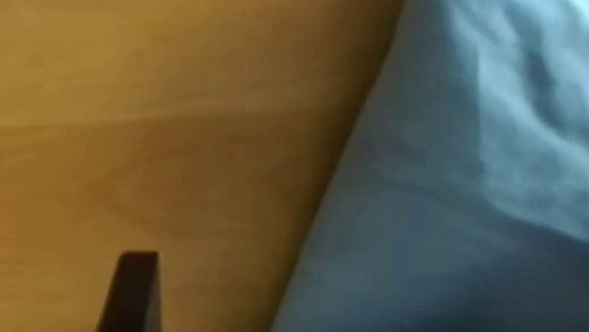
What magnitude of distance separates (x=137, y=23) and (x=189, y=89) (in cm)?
2.1

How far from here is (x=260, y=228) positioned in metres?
0.225

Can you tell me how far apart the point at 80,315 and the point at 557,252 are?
0.135 m

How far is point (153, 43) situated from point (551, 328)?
115mm

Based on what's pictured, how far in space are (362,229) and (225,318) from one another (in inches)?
2.60

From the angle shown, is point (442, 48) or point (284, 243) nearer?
point (442, 48)

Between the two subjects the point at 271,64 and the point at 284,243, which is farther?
the point at 284,243

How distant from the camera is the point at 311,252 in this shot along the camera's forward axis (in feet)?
0.704

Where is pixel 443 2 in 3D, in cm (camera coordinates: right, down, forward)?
(2.9, -3.2, 16.7)

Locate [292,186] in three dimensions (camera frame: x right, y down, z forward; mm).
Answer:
(-1, 5, 216)

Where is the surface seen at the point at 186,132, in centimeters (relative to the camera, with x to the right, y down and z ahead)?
(-2.7, -0.8, 20.4)

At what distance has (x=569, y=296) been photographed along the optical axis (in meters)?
0.197

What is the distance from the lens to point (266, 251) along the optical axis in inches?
9.07

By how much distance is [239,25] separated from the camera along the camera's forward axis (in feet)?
0.614

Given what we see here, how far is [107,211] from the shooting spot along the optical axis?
0.716 ft

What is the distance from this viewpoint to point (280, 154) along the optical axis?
0.688 ft

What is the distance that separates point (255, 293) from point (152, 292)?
10.4 centimetres

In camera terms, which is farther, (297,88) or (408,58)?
(297,88)

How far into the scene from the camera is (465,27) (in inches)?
6.60

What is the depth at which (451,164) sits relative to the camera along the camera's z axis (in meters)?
0.183

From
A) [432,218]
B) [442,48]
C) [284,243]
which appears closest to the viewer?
[442,48]

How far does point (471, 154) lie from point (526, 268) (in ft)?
0.109

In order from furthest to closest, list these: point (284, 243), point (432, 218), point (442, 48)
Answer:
point (284, 243)
point (432, 218)
point (442, 48)
